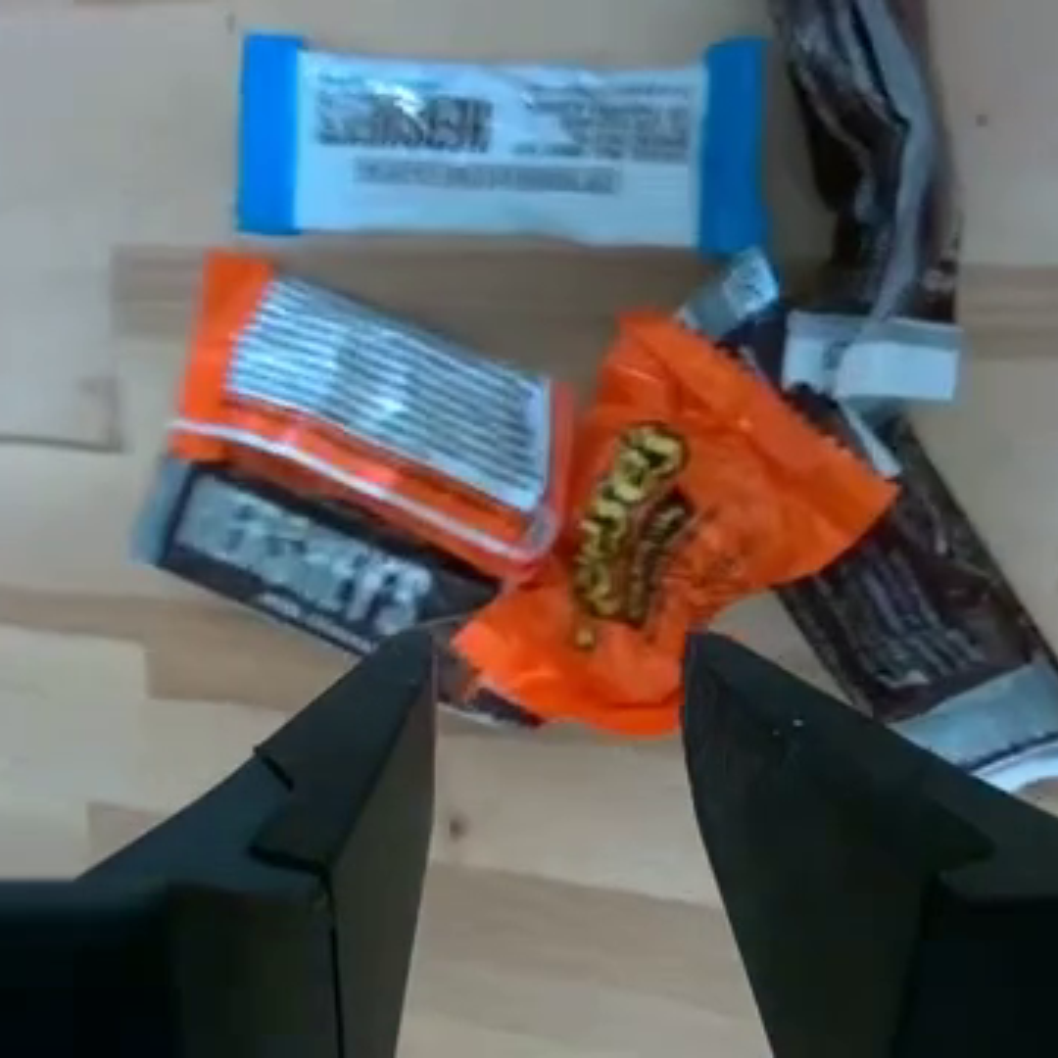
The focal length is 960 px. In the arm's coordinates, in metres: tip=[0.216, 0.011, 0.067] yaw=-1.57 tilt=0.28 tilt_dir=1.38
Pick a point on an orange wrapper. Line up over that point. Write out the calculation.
Orange wrapper: at (659, 545)
Where the gripper would land: (642, 547)
Error right in the picture ≈ 0.003 m
Error up in the picture ≈ 0.000 m
Picture right, in the arm's axes = (cos(yaw), sin(yaw)) = (cos(-1.57), sin(-1.57)) = (0.001, -1.000)
Picture up, in the arm's axes = (-sin(yaw), cos(yaw)) = (1.000, 0.001)
Move = error right × picture right + error up × picture up = 0.003 × (0.001, -1.000) + 0.000 × (1.000, 0.001) = (0.000, -0.003) m
Goal = tip + move = (0.216, 0.011) + (0.000, -0.003) = (0.216, 0.008) m
Distance to move = √(0.000² + (-0.003)²) = 0.003 m
Already lined up (within 0.02 m)? 0.003 < 0.02, so yes
